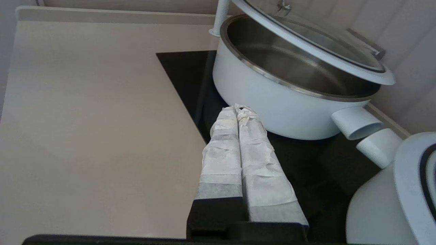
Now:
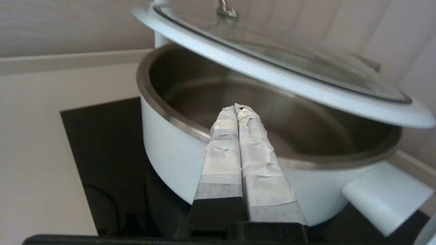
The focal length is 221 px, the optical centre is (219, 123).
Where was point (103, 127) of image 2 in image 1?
[184, 67]
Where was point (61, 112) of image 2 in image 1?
[156, 53]
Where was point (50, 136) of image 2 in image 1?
[154, 68]
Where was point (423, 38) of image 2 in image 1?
[422, 34]
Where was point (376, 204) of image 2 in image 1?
[347, 122]
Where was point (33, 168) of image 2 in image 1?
[151, 84]
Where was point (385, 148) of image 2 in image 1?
[362, 97]
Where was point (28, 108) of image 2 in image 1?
[135, 48]
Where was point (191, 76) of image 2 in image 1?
[245, 41]
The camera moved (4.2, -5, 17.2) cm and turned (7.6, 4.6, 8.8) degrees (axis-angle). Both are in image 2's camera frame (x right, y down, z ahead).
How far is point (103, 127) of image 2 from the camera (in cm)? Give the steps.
In image 1: (184, 67)
Lens distortion: small
Corrected for the turn = (184, 67) rotated by (-7.6, -4.6, -8.8) degrees = (161, 104)
Parallax in x = 161 - 103 = 58 px
Pixels from centre = 161 - 219 = -58 px
Depth = (focal length * move right - pixels from centre * move ahead) / parallax = (221 * 4.2 - (-58) * 17.2) / 58 = (928.2 - (-997.6)) / 58 = 1925.8 / 58 = 33.2 cm
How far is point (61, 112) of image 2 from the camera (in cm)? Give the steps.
In image 1: (156, 53)
Lens distortion: small
Corrected for the turn = (156, 53) rotated by (-7.6, -4.6, -8.8) degrees = (131, 94)
Parallax in x = 131 - 61 = 70 px
Pixels from centre = 131 - 219 = -88 px
Depth = (focal length * move right - pixels from centre * move ahead) / parallax = (221 * 4.2 - (-88) * 17.2) / 70 = (928.2 - (-1513.6)) / 70 = 2441.8 / 70 = 34.9 cm
